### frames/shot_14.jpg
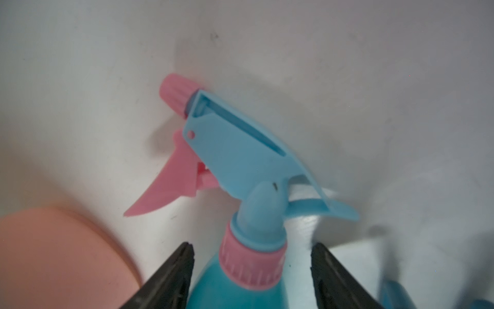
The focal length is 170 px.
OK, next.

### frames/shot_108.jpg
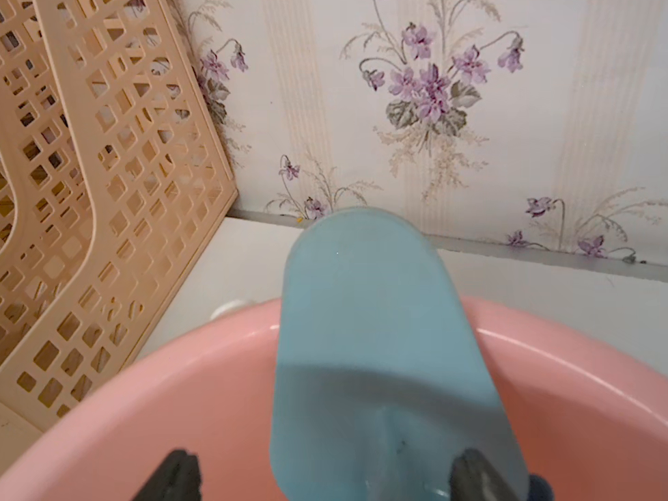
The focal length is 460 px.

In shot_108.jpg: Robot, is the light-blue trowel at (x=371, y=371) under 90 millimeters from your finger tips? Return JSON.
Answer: {"estimate": true}
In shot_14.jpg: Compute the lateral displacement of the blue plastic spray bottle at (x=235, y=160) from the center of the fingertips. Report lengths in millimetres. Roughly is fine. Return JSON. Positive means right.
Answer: {"right_mm": -6}
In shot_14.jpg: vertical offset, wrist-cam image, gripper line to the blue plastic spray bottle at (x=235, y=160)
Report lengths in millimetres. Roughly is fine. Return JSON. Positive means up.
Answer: {"up_mm": 52}
